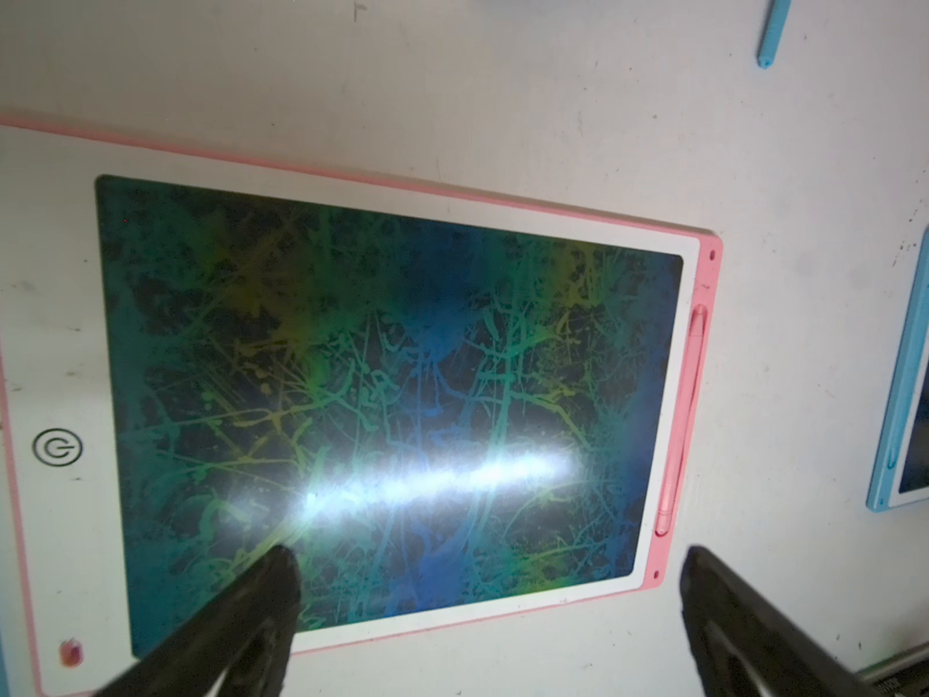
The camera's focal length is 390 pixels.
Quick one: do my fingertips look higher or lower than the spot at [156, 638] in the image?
Higher.
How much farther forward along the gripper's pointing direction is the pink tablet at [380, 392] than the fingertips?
7.5 centimetres.
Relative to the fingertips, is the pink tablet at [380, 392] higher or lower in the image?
Higher.
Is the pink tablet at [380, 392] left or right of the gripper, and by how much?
Left: 4.5 centimetres.
